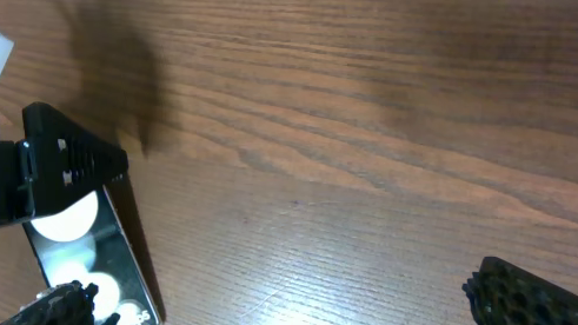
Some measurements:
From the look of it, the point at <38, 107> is 211 millimetres from the camera.
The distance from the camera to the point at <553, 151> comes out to 221 millimetres.
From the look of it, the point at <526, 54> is 228 millimetres from the camera.
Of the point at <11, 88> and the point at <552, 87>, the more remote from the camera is the point at <11, 88>.
